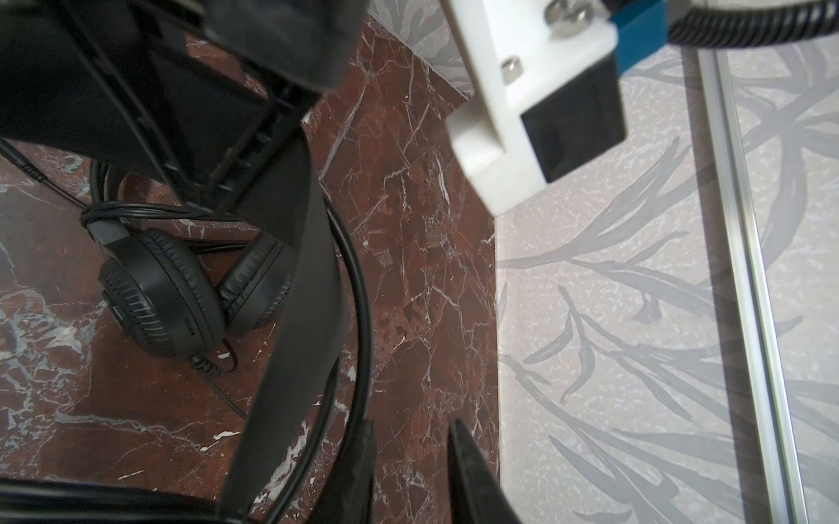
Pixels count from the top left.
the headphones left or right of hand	Left.
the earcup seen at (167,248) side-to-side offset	Left: 17.2 cm.
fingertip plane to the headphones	11.0 cm.
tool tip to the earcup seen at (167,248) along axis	13.6 cm.
